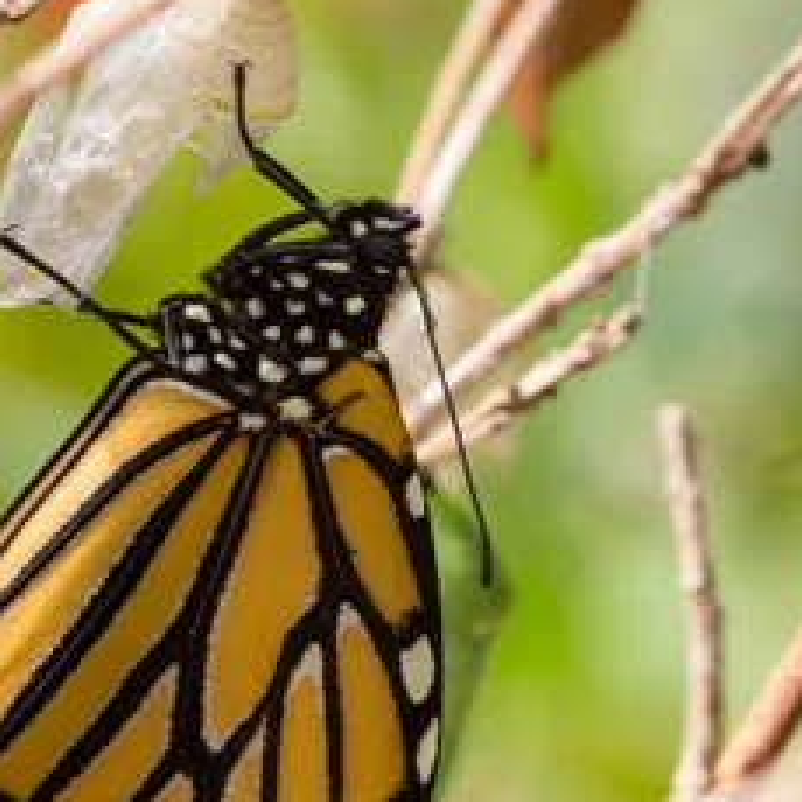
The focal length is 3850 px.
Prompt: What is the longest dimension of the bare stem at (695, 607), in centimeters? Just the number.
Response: 2.0

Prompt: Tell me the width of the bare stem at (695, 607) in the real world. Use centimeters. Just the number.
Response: 0.2

